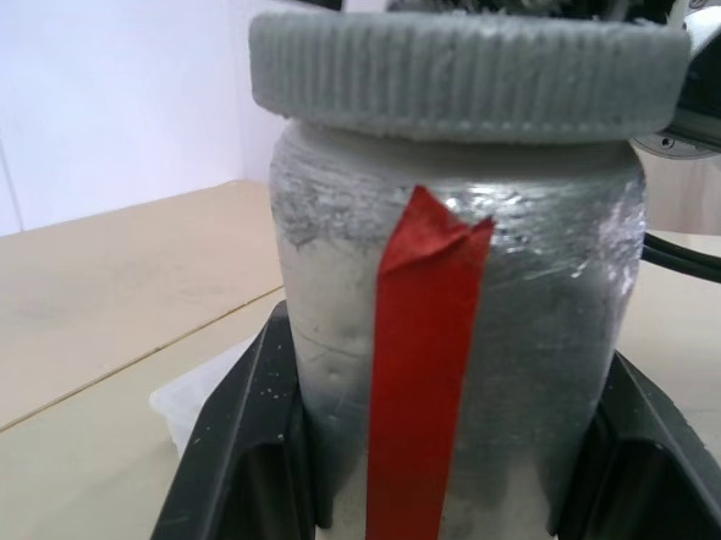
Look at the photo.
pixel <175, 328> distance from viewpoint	35 cm
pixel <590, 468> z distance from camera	6 cm
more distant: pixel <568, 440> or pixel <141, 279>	pixel <141, 279>
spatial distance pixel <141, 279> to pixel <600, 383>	44 cm
